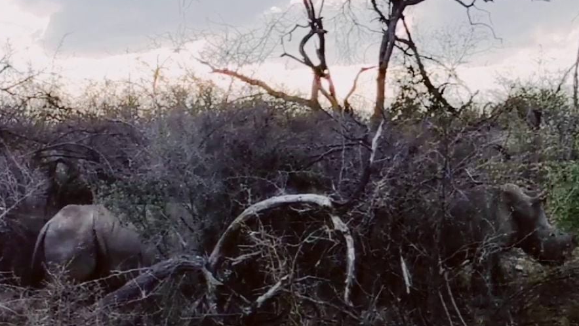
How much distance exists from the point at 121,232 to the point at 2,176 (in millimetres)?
1638

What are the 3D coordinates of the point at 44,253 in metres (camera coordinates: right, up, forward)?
(-2.27, -0.84, 8.80)

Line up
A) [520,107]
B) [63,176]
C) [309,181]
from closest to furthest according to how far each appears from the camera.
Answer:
[309,181]
[63,176]
[520,107]

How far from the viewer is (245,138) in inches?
332

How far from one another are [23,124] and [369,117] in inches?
167

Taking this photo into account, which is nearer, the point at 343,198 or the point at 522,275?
the point at 343,198

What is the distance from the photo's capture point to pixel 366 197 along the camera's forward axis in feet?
22.2

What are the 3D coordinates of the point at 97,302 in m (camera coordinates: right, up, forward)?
(-1.34, -0.97, 6.63)

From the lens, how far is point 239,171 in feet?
26.3

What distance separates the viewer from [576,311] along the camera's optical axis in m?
7.50

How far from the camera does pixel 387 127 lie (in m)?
8.81

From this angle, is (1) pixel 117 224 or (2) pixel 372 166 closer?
(2) pixel 372 166

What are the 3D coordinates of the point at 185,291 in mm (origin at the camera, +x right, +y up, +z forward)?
(-743, -918, 6859)

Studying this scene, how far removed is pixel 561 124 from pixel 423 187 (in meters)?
3.51

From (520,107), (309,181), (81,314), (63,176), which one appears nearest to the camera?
(81,314)

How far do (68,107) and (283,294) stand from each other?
614cm

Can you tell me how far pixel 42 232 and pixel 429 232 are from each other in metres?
3.87

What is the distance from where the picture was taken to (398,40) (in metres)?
13.7

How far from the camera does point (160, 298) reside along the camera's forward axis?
676cm

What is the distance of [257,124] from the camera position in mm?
9057

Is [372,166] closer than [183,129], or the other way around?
[372,166]

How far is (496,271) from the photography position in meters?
7.64

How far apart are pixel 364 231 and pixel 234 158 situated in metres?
1.77
